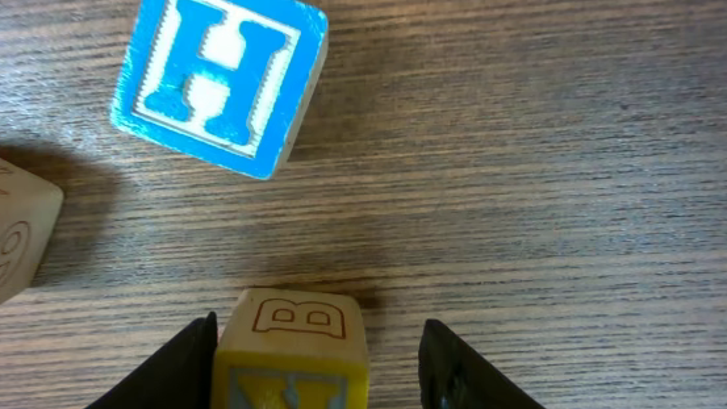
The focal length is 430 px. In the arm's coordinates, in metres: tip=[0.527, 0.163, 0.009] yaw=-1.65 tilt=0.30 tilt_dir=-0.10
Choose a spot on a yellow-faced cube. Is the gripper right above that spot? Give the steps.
Yellow-faced cube: pixel (291, 357)
Spot straight below the gripper: (317, 339)
Offset right in the image ≈ -0.005 m
Offset up in the image ≈ 0.005 m (measured parallel to the ground, though from here the point appears below the landing spot)
Image right, in the arm's axes = (cos(yaw), sin(yaw)) = (cos(-1.65), sin(-1.65)) = (-0.079, -0.997)
Image up, in the arm's axes = (-sin(yaw), cos(yaw)) = (0.997, -0.079)
Move = offset right · image right + offset up · image up = -0.005 · (-0.079, -0.997) + 0.005 · (0.997, -0.079) = (0.005, 0.005) m
Target = tip + move = (0.527, 0.163) + (0.005, 0.005) = (0.532, 0.168) m
Length of the move = √(0.005² + 0.005²) = 0.007 m
Lined up (within 0.02 m)? 0.007 < 0.02, so yes
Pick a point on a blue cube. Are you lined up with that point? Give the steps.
Blue cube: pixel (226, 50)
Spot straight below the gripper: (317, 339)
Offset right in the image ≈ -0.017 m
Offset up in the image ≈ 0.060 m
Image right, in the arm's axes = (cos(yaw), sin(yaw)) = (cos(-1.65), sin(-1.65)) = (-0.079, -0.997)
Image up, in the arm's axes = (-sin(yaw), cos(yaw)) = (0.997, -0.079)
Move = offset right · image right + offset up · image up = -0.017 · (-0.079, -0.997) + 0.060 · (0.997, -0.079) = (0.061, 0.012) m
Target = tip + move = (0.527, 0.163) + (0.061, 0.012) = (0.588, 0.175) m
Length of the move = √(0.061² + 0.012²) = 0.062 m
Lined up (within 0.02 m)? 0.062 ≥ 0.02, so no
